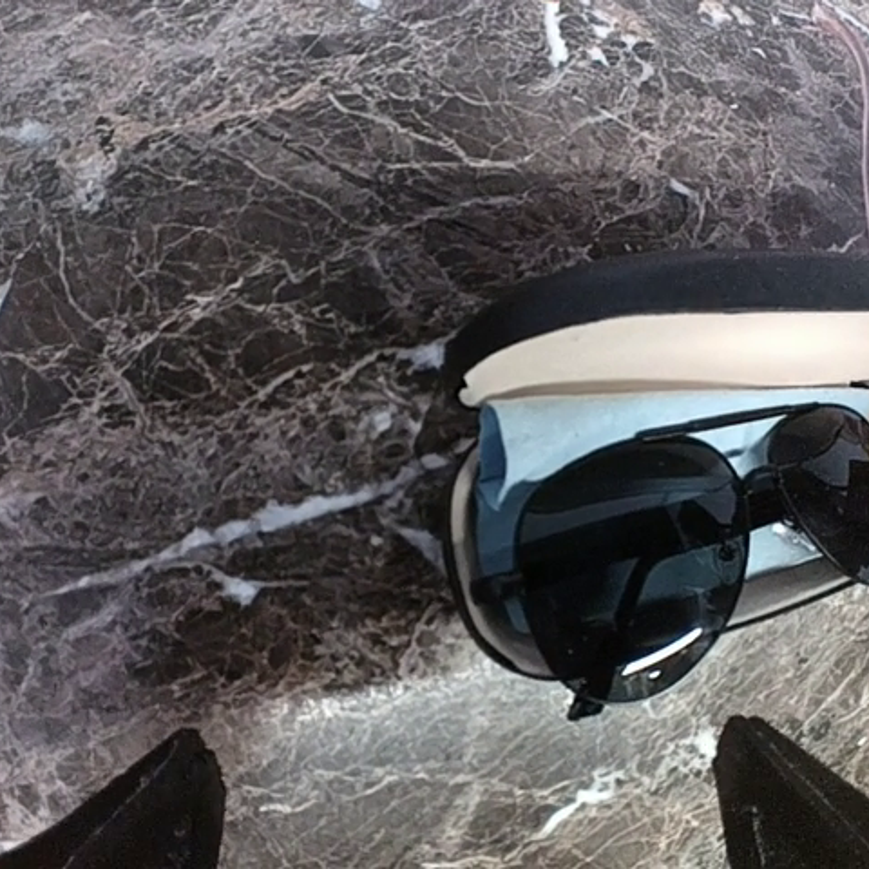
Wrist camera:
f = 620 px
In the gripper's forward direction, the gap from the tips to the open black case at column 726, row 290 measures 30 mm.
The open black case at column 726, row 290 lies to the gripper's right.
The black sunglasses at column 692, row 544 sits 67 mm from the gripper's fingertips.
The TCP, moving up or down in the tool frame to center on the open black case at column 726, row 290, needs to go 71 mm up.
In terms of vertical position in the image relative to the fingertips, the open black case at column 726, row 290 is further up.
